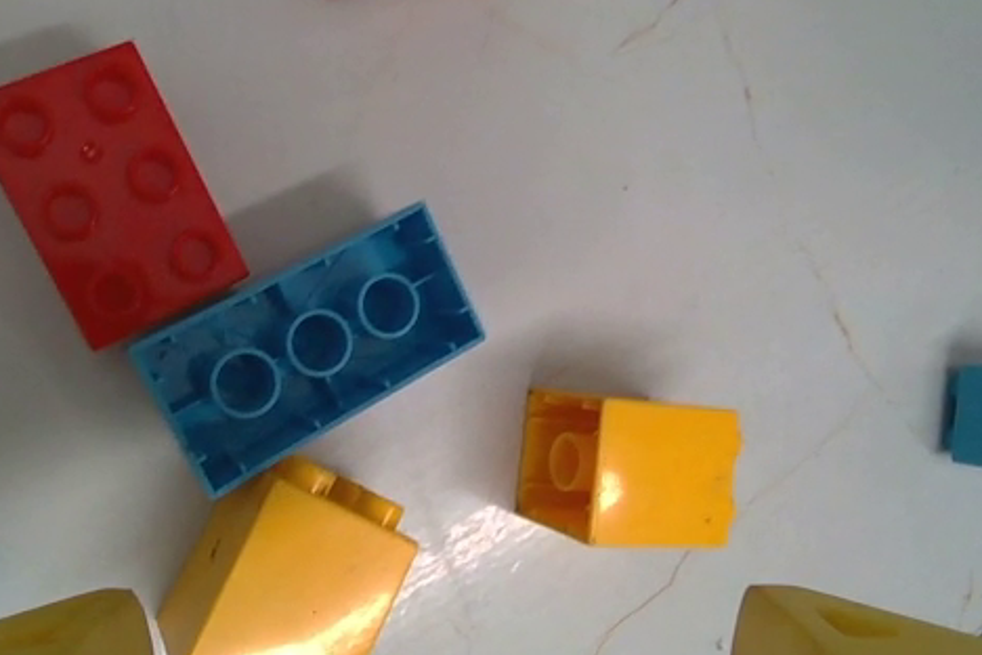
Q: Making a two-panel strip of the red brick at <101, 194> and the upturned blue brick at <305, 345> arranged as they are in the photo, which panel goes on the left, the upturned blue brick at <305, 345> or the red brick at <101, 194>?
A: The red brick
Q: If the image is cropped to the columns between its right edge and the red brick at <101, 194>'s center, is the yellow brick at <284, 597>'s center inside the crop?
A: Yes
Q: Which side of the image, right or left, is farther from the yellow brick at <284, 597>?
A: Right
